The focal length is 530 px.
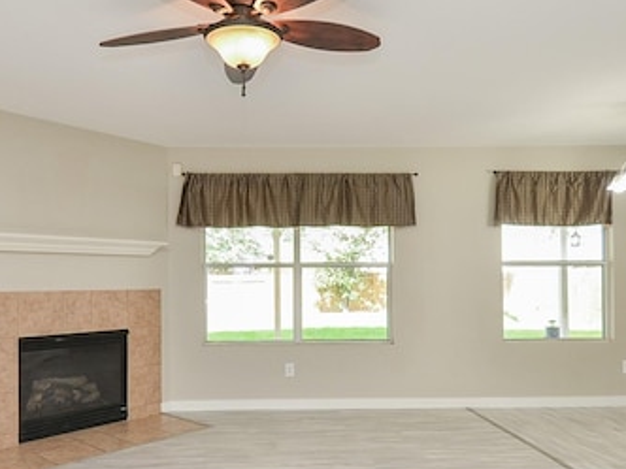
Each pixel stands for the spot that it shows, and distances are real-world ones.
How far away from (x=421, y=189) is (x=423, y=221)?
0.31 metres

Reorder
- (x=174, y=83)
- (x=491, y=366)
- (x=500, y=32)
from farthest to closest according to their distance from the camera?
(x=491, y=366), (x=174, y=83), (x=500, y=32)

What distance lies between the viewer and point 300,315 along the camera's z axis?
5017 mm

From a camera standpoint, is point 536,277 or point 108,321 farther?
point 536,277

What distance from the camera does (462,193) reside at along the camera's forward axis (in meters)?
5.23

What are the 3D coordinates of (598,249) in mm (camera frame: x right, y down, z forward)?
(2724, 177, 5360)

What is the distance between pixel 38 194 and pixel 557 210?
14.9ft

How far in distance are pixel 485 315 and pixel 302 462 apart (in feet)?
8.24

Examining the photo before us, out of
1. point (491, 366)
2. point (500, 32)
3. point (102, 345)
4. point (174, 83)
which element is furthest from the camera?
point (491, 366)

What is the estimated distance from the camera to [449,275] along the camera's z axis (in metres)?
5.12

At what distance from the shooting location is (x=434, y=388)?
4.98 meters

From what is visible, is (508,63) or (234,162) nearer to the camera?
(508,63)

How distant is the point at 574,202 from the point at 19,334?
4.96 meters

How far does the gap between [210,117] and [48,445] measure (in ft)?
8.99

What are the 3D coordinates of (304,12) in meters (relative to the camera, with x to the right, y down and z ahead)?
(-0.05, -1.03, 2.62)

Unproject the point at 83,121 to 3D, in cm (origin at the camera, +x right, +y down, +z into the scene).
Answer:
(-180, -87, 412)

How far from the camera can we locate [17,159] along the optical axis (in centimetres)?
386

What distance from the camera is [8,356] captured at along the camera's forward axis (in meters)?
3.65

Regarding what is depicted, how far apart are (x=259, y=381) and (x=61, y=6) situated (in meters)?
3.48

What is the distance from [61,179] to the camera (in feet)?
13.5

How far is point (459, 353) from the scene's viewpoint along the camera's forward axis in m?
5.04

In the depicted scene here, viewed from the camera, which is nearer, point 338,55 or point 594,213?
point 338,55

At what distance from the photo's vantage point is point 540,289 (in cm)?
528
